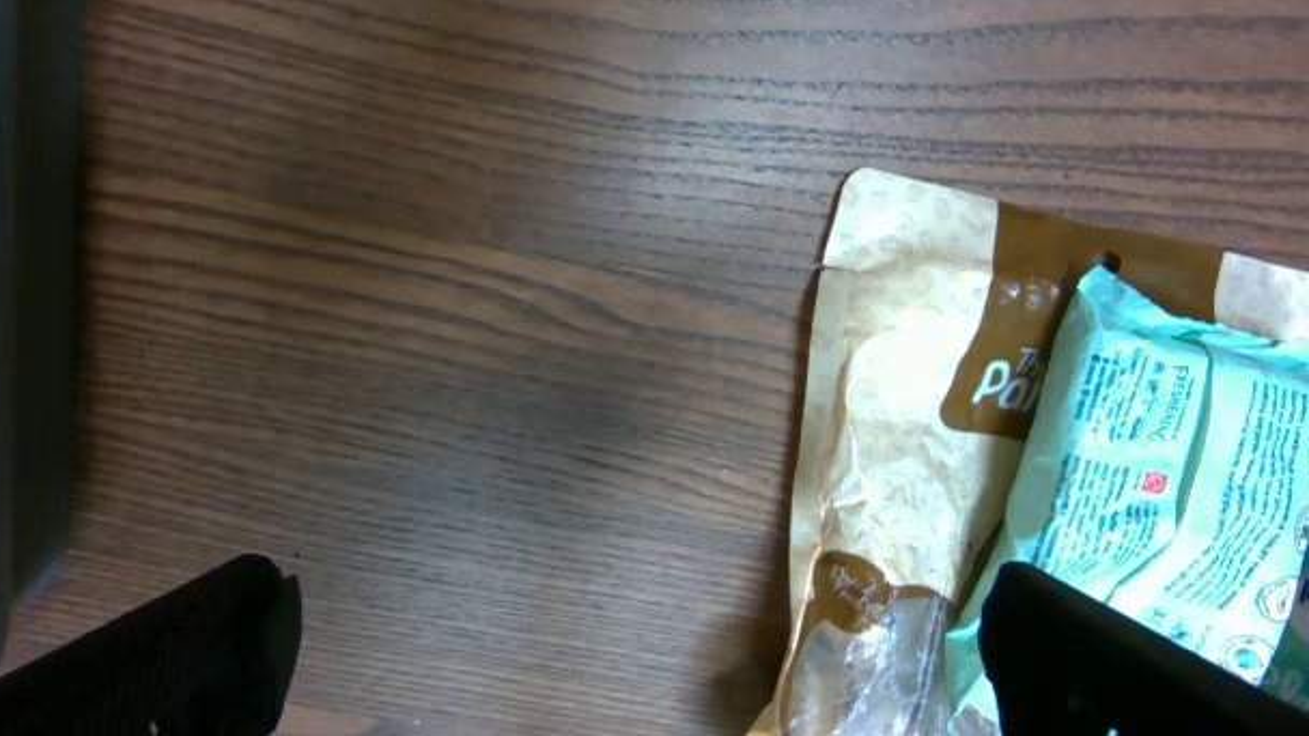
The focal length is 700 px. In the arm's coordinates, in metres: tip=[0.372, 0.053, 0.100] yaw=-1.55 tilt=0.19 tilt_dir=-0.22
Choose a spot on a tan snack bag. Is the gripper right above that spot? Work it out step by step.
Tan snack bag: pixel (952, 272)
Going straight down, the gripper lands at: (601, 368)
Error right in the picture ≈ 0.095 m
Error up in the picture ≈ 0.029 m
Picture right, in the arm's axes = (cos(yaw), sin(yaw)) = (cos(-1.55), sin(-1.55)) = (0.021, -1.000)
Picture up, in the arm's axes = (-sin(yaw), cos(yaw)) = (1.000, 0.021)
Move = error right · picture right + error up · picture up = 0.095 · (0.021, -1.000) + 0.029 · (1.000, 0.021) = (0.031, -0.094) m
Target = tip + move = (0.372, 0.053) + (0.031, -0.094) = (0.403, -0.041) m
Length of the move = √(0.031² + (-0.094)²) = 0.099 m
Lined up (within 0.02 m)? 0.099 ≥ 0.02, so no
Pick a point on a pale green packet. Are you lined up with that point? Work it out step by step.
Pale green packet: pixel (1159, 500)
Going straight down, the gripper lands at: (601, 368)
Error right in the picture ≈ 0.141 m
Error up in the picture ≈ -0.024 m
Picture right, in the arm's axes = (cos(yaw), sin(yaw)) = (cos(-1.55), sin(-1.55)) = (0.021, -1.000)
Picture up, in the arm's axes = (-sin(yaw), cos(yaw)) = (1.000, 0.021)
Move = error right · picture right + error up · picture up = 0.141 · (0.021, -1.000) + (-0.024) · (1.000, 0.021) = (-0.021, -0.142) m
Target = tip + move = (0.372, 0.053) + (-0.021, -0.142) = (0.351, -0.089) m
Length of the move = √((-0.021)² + (-0.142)²) = 0.144 m
Lined up (within 0.02 m)? 0.144 ≥ 0.02, so no
